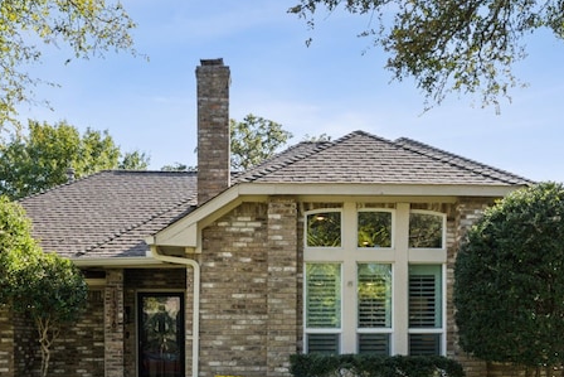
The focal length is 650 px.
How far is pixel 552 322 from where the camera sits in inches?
354

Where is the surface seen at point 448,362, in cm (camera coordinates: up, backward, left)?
(-270, -992, -257)

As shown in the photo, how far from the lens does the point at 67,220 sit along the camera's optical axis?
14.9 m

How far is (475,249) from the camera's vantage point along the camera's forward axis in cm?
952

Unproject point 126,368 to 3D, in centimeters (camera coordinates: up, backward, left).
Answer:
(-375, -1321, 324)

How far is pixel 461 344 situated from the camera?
31.8 feet

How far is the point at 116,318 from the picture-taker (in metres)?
12.4

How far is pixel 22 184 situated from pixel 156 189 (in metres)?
19.6

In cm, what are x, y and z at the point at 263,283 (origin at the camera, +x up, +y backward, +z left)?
(-154, -1043, 30)

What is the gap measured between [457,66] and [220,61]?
5.47 meters

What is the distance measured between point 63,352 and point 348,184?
7407 millimetres

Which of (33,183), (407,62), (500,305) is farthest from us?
(33,183)

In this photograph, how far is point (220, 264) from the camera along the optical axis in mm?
10442

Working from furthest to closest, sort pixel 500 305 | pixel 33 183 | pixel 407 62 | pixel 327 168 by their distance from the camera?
pixel 33 183 > pixel 327 168 > pixel 500 305 > pixel 407 62

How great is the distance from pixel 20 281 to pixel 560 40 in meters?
9.28

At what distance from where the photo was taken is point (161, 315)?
13627 mm

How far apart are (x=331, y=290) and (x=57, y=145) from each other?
25.5 meters

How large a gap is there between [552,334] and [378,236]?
3.04m

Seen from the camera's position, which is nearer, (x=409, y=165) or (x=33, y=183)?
(x=409, y=165)

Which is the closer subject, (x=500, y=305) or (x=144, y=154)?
(x=500, y=305)

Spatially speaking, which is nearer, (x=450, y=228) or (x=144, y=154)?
(x=450, y=228)

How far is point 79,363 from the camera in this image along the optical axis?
1337cm

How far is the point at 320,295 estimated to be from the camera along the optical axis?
1056 cm
